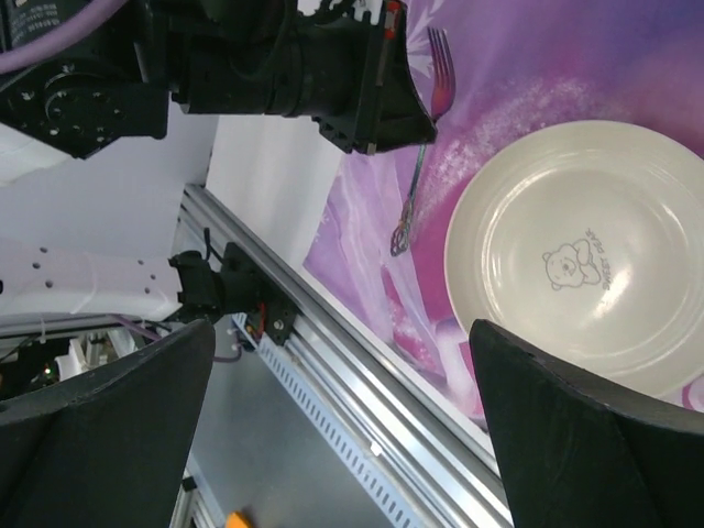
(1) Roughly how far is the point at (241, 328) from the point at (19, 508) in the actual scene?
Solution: 25.0 inches.
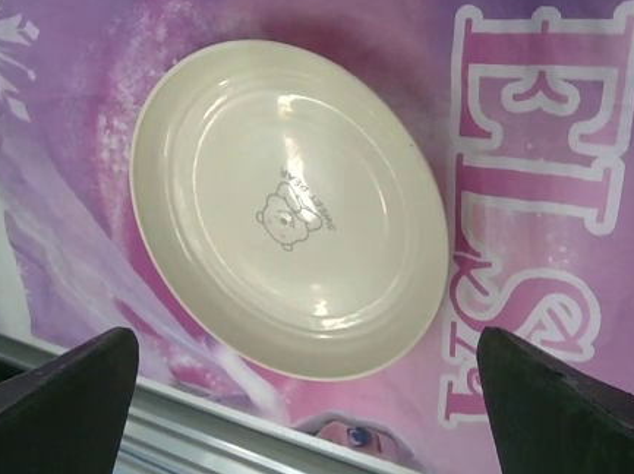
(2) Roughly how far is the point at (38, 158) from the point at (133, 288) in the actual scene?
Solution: 4.7 inches.
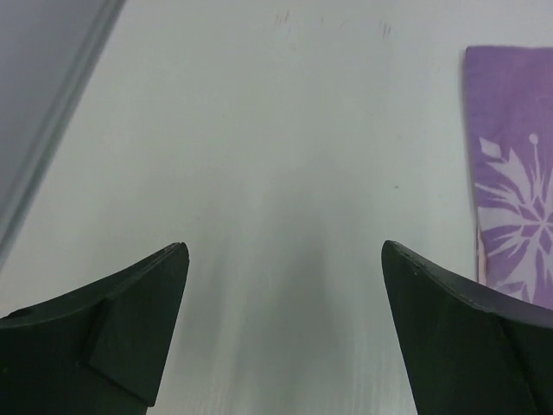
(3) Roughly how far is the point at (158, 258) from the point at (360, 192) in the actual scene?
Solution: 5.9 inches.
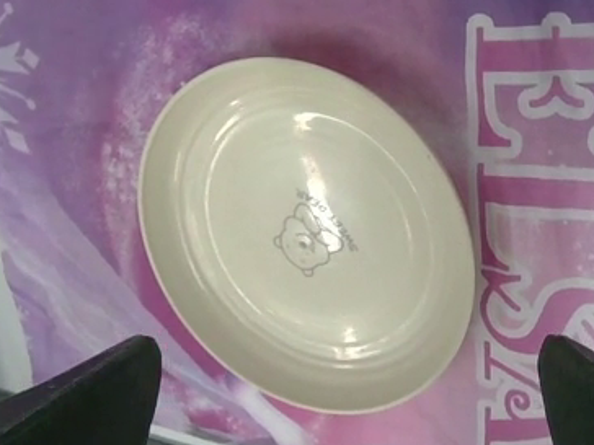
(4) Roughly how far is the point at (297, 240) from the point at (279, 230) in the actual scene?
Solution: 0.5 inches.
